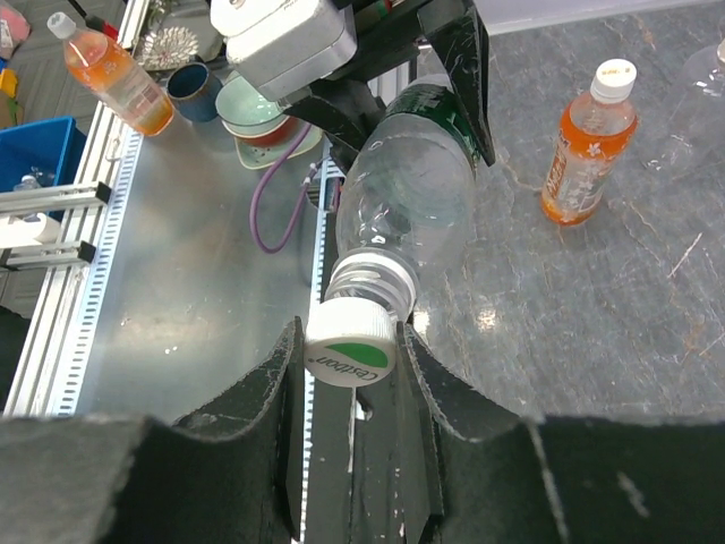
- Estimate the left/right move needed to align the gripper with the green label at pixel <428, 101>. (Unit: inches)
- 1.6 inches right
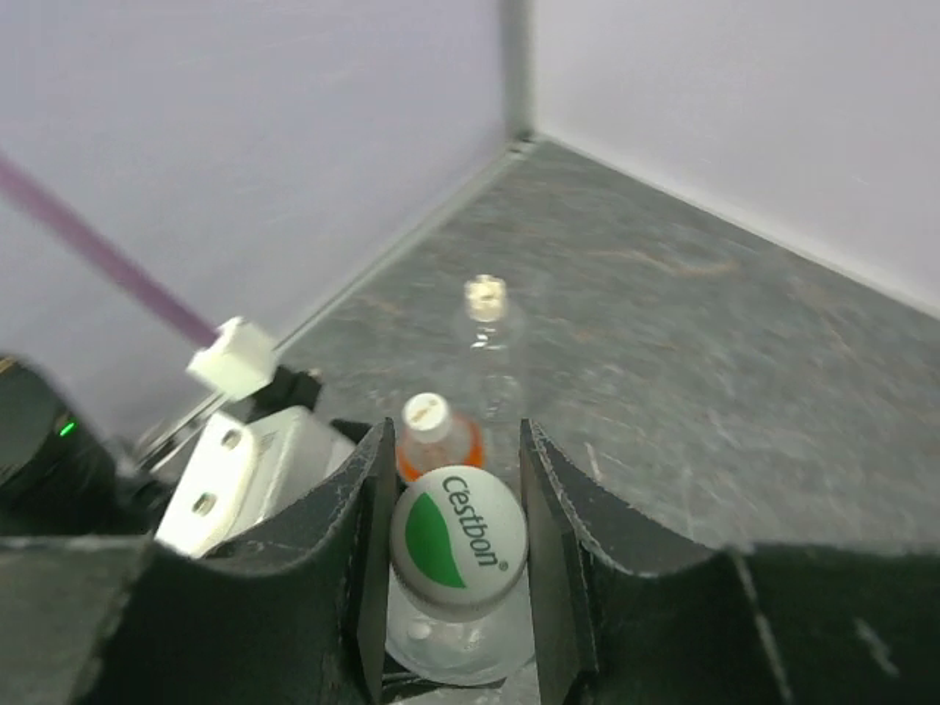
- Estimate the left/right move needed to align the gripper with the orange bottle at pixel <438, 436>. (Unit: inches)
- 0.7 inches left
